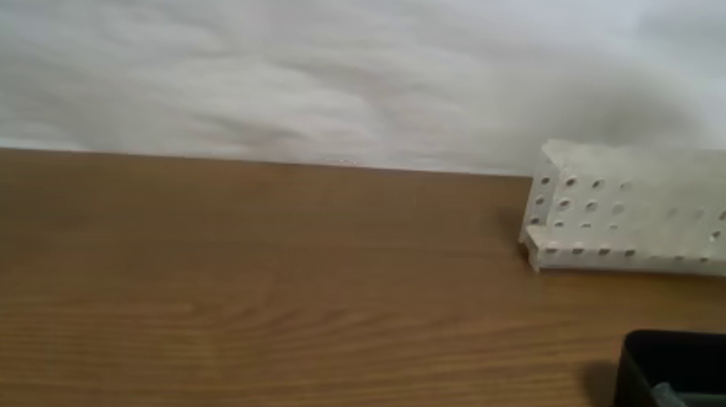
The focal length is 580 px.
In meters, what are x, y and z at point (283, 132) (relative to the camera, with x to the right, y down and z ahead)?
(-0.085, -0.075, 0.623)

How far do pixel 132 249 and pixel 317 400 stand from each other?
21.9 cm

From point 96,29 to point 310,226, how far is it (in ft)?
0.961

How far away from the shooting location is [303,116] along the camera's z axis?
2.017 ft

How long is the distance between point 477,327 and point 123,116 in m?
0.433

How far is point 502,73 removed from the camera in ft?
1.973

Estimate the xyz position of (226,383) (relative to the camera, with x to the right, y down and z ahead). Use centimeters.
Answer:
(-8.1, 10.7, 33.4)

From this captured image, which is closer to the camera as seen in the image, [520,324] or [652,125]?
[520,324]

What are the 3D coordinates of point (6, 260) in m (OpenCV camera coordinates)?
(-0.273, 0.043, 0.429)

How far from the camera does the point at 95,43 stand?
1.885 ft

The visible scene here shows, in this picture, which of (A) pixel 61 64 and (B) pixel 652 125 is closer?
(A) pixel 61 64

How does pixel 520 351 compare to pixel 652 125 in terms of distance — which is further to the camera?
pixel 652 125

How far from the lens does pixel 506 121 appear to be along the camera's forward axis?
62.5cm

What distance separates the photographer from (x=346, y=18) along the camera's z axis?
1.873ft

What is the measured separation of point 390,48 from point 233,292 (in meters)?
0.302

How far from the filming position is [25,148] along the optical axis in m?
0.622

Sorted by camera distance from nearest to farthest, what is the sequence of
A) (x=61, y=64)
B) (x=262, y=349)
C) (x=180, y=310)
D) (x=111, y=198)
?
(x=262, y=349), (x=180, y=310), (x=111, y=198), (x=61, y=64)

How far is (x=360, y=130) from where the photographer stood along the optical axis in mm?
624

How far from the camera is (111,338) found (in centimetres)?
36.0

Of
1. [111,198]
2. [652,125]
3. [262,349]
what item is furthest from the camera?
[652,125]

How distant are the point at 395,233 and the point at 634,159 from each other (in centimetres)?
20.3

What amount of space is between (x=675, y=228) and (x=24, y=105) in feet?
2.086

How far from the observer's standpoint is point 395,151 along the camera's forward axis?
637mm
